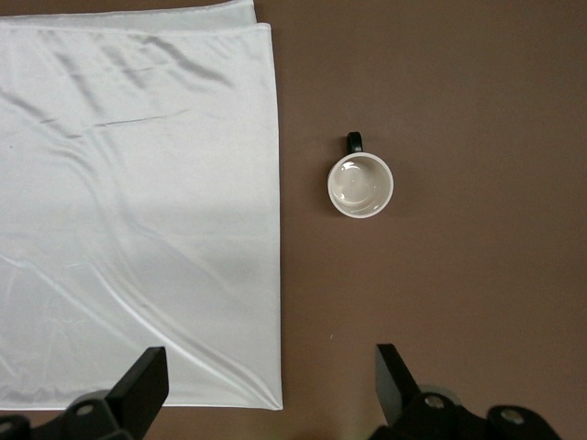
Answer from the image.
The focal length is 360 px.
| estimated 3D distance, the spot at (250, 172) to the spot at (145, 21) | 292mm |
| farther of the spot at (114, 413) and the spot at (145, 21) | the spot at (145, 21) |
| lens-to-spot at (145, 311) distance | 650mm |
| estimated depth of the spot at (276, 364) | 658mm |
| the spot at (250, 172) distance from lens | 601mm |
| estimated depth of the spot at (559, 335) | 635mm |
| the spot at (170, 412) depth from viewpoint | 686mm |
